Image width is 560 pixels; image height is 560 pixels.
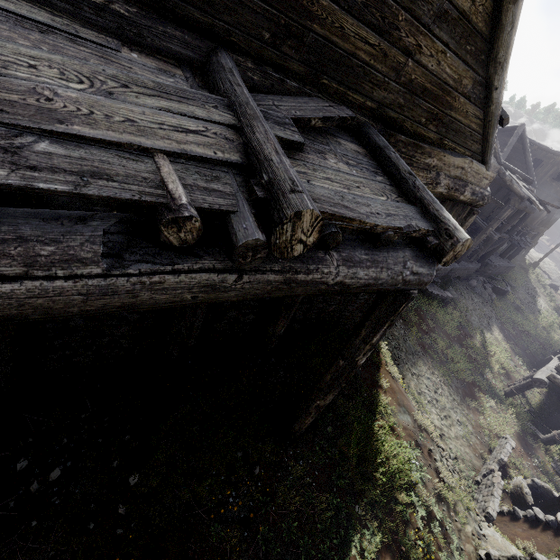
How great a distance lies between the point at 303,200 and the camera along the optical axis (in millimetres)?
1971

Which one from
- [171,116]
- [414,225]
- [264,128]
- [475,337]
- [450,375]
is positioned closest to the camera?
[171,116]

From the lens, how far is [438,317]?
1624cm

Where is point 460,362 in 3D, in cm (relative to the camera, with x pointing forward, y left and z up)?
(1394, -878, -399)

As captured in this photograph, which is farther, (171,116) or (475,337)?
(475,337)

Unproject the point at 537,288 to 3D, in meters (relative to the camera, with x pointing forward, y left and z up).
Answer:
(31.25, -28.21, -0.87)

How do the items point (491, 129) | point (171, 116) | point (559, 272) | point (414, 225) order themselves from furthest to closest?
point (559, 272) > point (491, 129) > point (414, 225) > point (171, 116)

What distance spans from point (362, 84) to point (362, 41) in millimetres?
504

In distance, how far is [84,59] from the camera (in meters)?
2.12

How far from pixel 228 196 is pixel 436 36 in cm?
391

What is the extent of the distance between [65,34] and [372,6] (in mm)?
3069

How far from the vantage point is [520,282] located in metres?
28.7

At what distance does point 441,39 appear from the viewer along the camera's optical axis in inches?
148

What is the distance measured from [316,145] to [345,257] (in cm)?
145

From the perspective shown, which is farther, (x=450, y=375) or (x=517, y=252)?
(x=517, y=252)

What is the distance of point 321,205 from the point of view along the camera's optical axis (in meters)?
2.35

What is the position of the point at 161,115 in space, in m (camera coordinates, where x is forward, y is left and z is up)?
(2.03, 0.82, 1.15)

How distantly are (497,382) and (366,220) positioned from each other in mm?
17730

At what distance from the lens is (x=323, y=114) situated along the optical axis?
3295 millimetres

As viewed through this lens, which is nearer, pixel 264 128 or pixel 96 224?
pixel 96 224

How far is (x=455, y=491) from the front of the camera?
260 inches

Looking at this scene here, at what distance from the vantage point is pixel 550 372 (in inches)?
543

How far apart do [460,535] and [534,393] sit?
50.4ft
